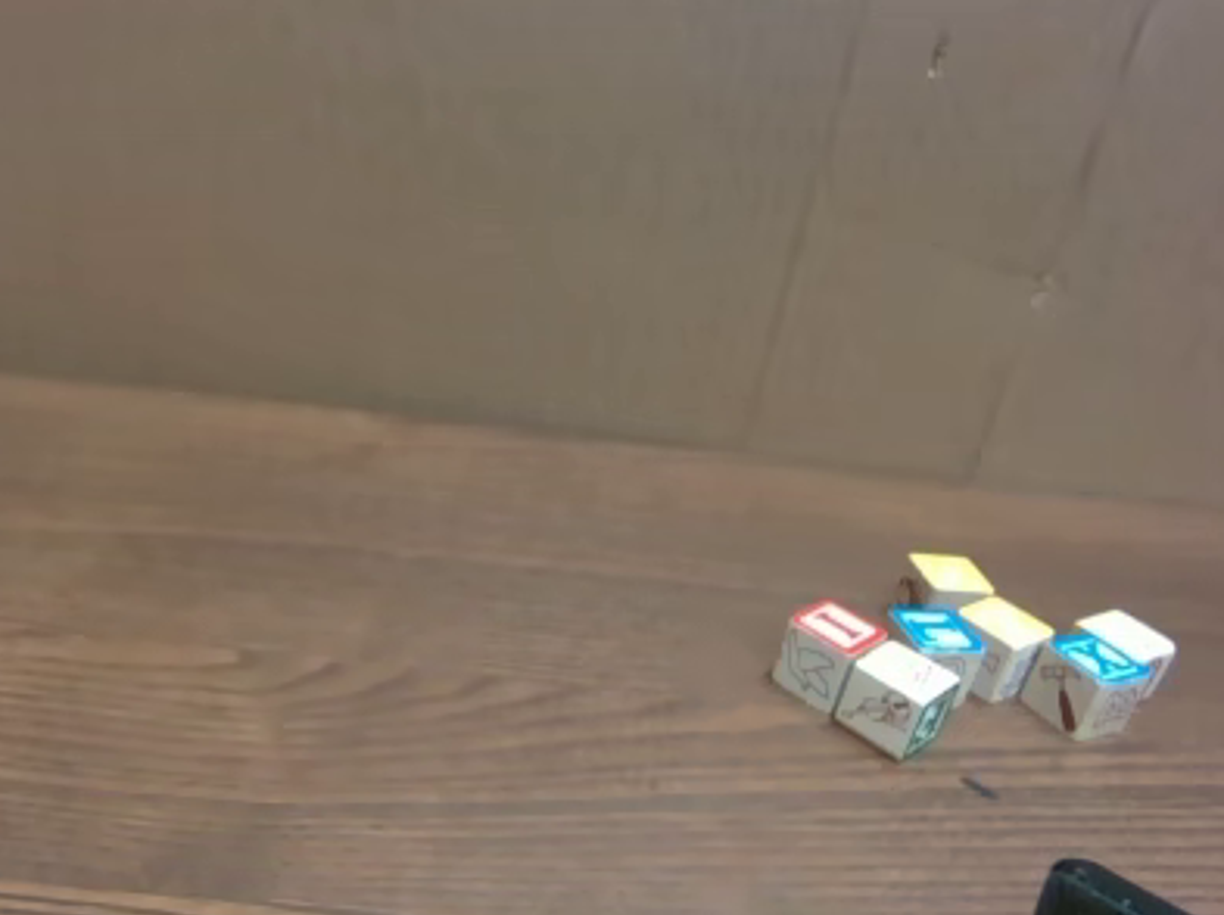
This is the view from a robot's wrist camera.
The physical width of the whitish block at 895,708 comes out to 3.8 centimeters.
